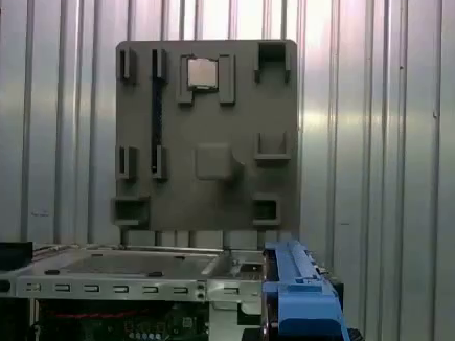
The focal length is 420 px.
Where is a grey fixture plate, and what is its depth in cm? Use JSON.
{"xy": [207, 132], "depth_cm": 47.3}
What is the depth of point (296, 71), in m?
0.48
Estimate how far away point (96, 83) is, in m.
0.49
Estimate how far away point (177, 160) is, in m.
0.47
